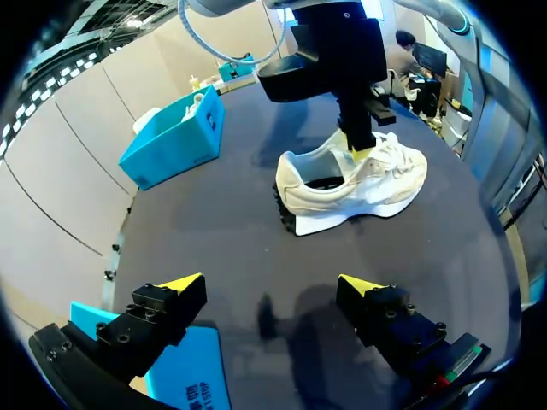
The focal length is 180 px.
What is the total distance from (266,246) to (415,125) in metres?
0.538

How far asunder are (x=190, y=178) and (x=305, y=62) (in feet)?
1.379

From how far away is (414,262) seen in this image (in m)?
0.202

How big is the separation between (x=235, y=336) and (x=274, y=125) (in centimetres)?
51.2

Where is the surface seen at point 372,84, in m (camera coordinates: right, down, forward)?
(0.085, -0.105, 0.108)

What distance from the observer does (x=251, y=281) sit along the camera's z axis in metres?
0.258

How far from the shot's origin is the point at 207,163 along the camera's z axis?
1.522ft

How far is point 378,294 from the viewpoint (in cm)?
6.7

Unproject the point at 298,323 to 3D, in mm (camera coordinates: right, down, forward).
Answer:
(36, 153, 207)

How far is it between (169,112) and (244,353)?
84.5 cm

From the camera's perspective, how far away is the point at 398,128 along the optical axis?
0.371 meters

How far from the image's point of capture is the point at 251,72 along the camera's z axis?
1.290 metres

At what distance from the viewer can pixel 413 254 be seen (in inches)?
8.23

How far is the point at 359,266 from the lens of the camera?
0.753 ft

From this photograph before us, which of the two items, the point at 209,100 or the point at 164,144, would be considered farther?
the point at 209,100

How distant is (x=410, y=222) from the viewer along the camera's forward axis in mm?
238

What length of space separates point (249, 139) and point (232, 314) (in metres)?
0.427

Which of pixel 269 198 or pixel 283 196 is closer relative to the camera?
pixel 283 196

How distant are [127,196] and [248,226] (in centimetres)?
222.3

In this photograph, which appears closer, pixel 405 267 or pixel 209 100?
pixel 405 267

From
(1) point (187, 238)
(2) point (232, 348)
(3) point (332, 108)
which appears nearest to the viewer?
(2) point (232, 348)

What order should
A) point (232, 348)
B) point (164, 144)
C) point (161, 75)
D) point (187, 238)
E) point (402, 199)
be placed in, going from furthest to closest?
point (161, 75) > point (164, 144) > point (187, 238) > point (402, 199) > point (232, 348)

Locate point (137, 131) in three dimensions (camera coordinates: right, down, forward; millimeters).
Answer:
(-1688, -982, 1646)
